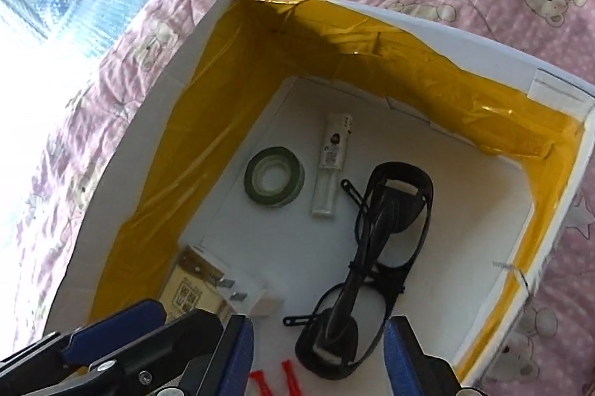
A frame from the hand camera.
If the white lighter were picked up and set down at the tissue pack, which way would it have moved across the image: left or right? left
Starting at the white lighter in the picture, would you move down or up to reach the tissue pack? down
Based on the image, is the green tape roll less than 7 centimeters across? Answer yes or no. yes
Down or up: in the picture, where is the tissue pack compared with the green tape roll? down
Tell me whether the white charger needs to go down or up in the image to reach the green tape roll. up
